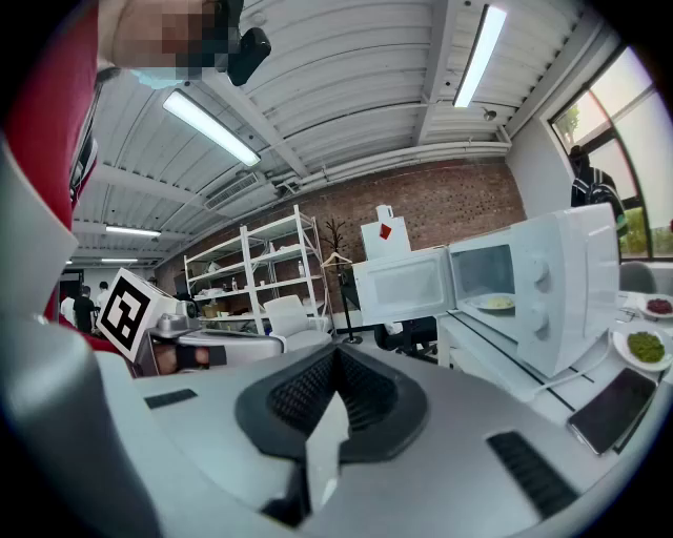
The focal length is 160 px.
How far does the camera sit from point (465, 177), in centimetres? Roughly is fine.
I'd estimate 197 cm.
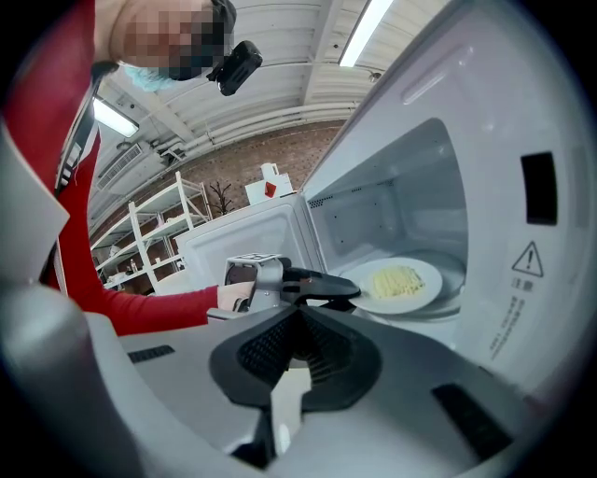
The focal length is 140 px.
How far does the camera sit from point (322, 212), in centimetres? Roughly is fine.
I'd estimate 30 cm.
